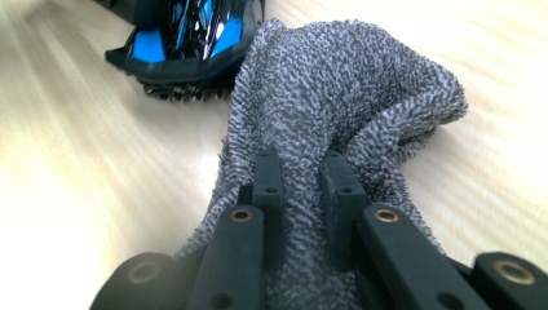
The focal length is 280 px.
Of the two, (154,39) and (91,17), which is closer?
(154,39)

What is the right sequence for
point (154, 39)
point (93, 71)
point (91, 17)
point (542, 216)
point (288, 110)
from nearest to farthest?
point (288, 110), point (542, 216), point (154, 39), point (93, 71), point (91, 17)

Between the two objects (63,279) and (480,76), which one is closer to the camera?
(63,279)

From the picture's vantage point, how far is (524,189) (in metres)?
0.113

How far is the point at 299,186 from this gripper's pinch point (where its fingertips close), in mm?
35

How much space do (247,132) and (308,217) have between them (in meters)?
0.037

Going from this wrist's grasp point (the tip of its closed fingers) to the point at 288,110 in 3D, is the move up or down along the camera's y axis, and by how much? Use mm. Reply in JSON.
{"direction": "up", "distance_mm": 20}

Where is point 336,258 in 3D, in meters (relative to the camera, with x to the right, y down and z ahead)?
(0.016, 0.026, 0.069)

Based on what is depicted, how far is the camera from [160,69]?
11.9cm

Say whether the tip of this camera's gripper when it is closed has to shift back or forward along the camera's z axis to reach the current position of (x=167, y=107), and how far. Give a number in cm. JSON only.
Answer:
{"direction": "forward", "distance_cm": 3.7}

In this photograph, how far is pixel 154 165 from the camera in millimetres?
134

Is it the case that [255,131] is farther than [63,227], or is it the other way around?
[63,227]

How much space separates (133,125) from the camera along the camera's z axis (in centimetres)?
14.6

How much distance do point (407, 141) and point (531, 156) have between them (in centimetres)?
5.5

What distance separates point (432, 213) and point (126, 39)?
19.8 cm

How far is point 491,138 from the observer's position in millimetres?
125

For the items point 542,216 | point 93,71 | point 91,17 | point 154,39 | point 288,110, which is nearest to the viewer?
point 288,110

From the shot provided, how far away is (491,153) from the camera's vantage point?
0.122 meters

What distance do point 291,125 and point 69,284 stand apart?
110mm

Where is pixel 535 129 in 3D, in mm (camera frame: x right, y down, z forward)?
(117, -11, 125)

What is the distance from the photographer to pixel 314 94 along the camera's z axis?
0.087 meters

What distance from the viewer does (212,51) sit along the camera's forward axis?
0.412 feet

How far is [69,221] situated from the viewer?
125mm

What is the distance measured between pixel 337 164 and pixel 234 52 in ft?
0.215

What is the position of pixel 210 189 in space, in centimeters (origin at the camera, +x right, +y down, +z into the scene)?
(-2.8, 1.6, 12.6)

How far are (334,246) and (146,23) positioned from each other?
0.135m

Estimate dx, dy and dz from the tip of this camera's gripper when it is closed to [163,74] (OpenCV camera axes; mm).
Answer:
(-55, -40, 5)
